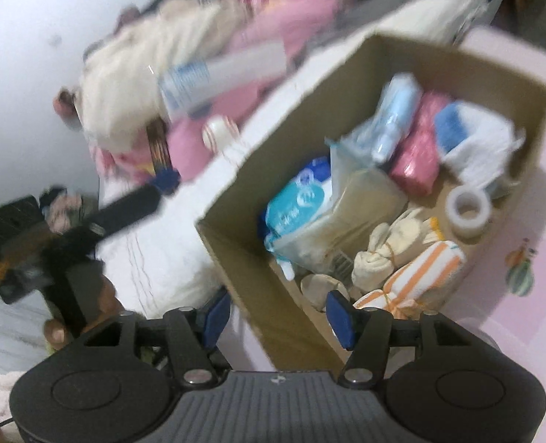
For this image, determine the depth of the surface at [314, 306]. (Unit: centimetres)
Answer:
26.3 centimetres from the camera.
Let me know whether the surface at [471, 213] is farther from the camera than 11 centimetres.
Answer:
yes
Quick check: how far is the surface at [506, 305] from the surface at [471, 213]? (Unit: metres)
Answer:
I'd say 0.097 metres.
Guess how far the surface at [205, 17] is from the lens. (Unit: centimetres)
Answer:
About 37.0 centimetres.
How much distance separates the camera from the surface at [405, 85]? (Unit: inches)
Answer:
Estimated at 9.6 inches.
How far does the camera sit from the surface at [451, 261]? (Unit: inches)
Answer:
The camera is 7.4 inches from the surface at [451, 261].
